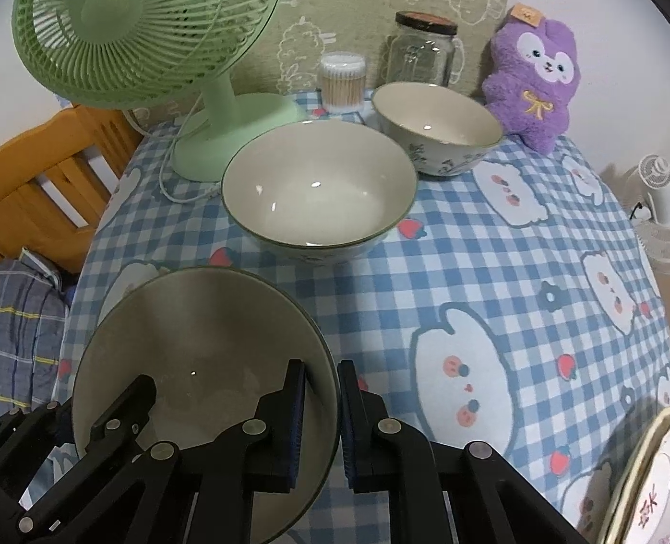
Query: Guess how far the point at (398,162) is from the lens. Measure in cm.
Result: about 19 centimeters
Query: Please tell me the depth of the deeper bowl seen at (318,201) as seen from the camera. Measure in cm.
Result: about 23 centimeters
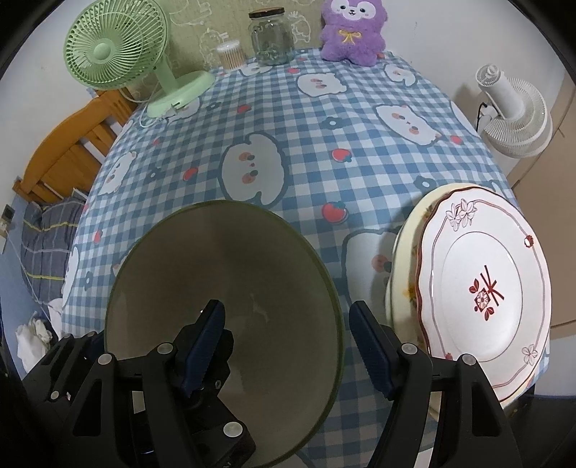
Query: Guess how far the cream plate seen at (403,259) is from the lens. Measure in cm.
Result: about 14 centimeters
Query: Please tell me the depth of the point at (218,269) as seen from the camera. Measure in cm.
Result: about 14 centimeters
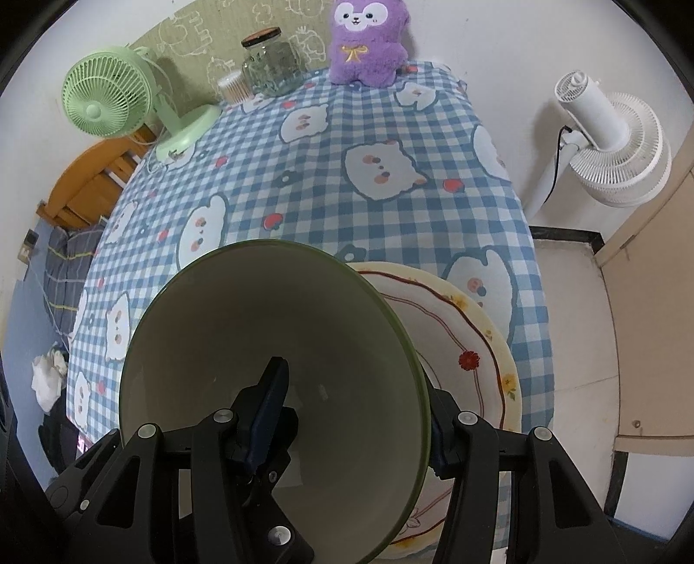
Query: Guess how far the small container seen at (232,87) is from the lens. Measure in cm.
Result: about 36 centimeters
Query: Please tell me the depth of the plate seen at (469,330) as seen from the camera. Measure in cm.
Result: about 15 centimeters
